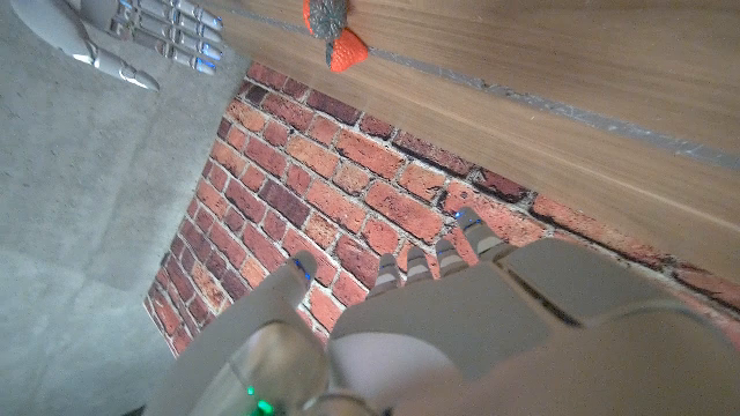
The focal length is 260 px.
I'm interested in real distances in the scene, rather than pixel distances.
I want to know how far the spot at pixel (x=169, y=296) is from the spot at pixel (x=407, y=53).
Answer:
about 1.033 m
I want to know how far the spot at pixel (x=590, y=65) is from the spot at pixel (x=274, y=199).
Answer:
about 0.682 m
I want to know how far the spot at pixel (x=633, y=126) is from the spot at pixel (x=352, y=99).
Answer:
about 0.482 m
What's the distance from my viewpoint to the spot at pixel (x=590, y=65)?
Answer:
about 0.163 m
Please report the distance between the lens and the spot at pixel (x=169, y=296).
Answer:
about 0.887 m
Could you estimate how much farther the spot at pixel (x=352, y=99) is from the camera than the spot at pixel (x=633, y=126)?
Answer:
about 0.387 m
